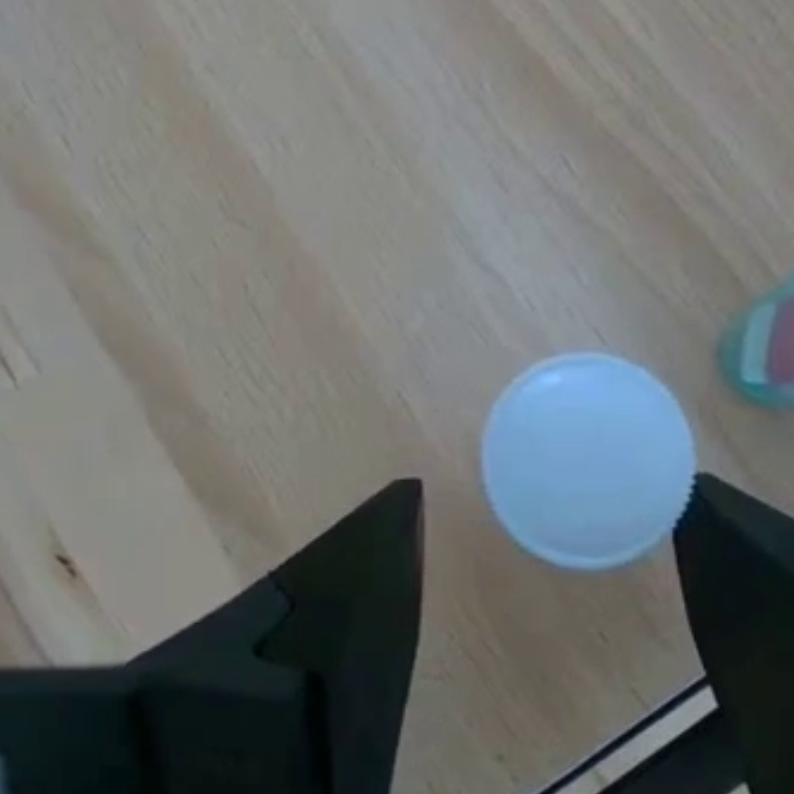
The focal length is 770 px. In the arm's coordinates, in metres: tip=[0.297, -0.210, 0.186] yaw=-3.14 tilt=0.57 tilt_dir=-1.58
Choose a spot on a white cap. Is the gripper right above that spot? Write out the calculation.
White cap: pixel (585, 461)
Going straight down, the gripper lands at: (554, 513)
Gap right in the image ≈ 0.002 m
Gap up in the image ≈ 0.005 m
Image right, in the arm's axes = (cos(yaw), sin(yaw)) = (cos(-3.14), sin(-3.14)) = (-1.000, -0.002)
Image up, in the arm's axes = (-sin(yaw), cos(yaw)) = (0.002, -1.000)
Move = gap right × image right + gap up × image up = 0.002 × (-1.000, -0.002) + 0.005 × (0.002, -1.000) = (-0.002, -0.005) m
Target = tip + move = (0.297, -0.210) + (-0.002, -0.005) = (0.295, -0.215) m
Length of the move = √((-0.002)² + (-0.005)²) = 0.005 m
Lined up (within 0.02 m)? 0.005 < 0.02, so yes
